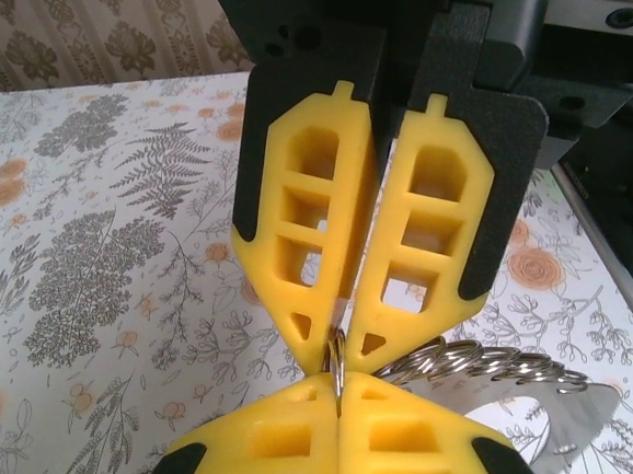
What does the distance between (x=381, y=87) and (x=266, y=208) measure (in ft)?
0.117

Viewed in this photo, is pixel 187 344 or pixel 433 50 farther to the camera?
pixel 187 344

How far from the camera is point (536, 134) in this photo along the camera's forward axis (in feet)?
0.251

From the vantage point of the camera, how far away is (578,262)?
31.4 cm

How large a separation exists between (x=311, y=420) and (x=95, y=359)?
0.279 m

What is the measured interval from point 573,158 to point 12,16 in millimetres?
693

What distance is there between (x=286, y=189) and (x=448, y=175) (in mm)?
34

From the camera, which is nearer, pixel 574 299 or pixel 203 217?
pixel 574 299

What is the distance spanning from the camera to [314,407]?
0.075m

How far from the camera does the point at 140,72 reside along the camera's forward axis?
0.622m

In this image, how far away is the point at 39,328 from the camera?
32.0 centimetres

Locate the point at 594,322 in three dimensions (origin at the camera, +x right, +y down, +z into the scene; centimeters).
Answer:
(18.8, 5.8, 28.0)

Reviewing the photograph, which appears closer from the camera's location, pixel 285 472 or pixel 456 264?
pixel 285 472

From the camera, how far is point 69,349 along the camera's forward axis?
12.01 inches

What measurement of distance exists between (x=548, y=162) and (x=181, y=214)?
12.86 inches

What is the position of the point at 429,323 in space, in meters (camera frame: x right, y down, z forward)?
(0.023, 0.018, 0.087)

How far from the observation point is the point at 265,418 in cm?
7.2

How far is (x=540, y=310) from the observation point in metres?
0.290

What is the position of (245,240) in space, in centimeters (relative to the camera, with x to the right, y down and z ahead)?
(-1.6, 0.1, 9.5)

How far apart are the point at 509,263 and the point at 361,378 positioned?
271 millimetres

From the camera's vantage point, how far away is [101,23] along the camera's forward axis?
22.47 inches

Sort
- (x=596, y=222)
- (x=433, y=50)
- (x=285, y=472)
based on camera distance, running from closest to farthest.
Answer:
(x=285, y=472) → (x=433, y=50) → (x=596, y=222)

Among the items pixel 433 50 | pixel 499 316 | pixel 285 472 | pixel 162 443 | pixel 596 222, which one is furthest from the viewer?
pixel 596 222
